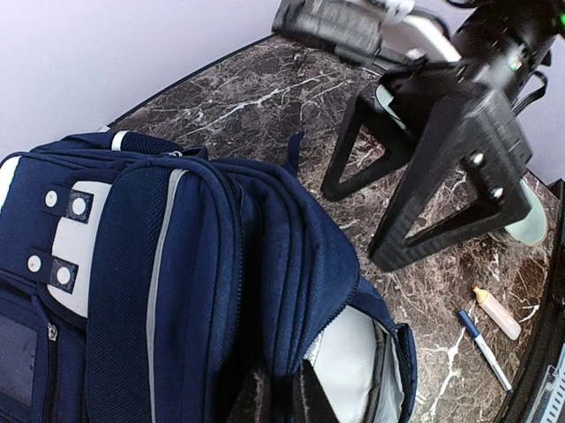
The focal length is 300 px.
(1) how far away is the spot at (x=510, y=293) from the camera in this shot
No need to be exact.
Solution: 0.33 m
(2) what is distance between the spot at (x=447, y=226) and the spot at (x=510, y=293)
No need to be exact.
Solution: 0.34 m
(3) How far is it from the spot at (x=410, y=74) over to the spot at (x=430, y=294)? No need to be exact.
Solution: 0.28 m
(4) So how far is the spot at (x=76, y=383) from the spot at (x=117, y=103)? No need to be exact.
Solution: 0.45 m
(5) which of the spot at (x=430, y=294) and the spot at (x=117, y=103) does the camera see from farther away
Solution: The spot at (x=117, y=103)
(6) Depth of the spot at (x=259, y=361) from the viewer? No need to be exact.
Solution: 0.08 m
(7) If I'm looking through this camera, how far away is the spot at (x=447, y=226)? No need to be exact.
Solution: 0.12 m
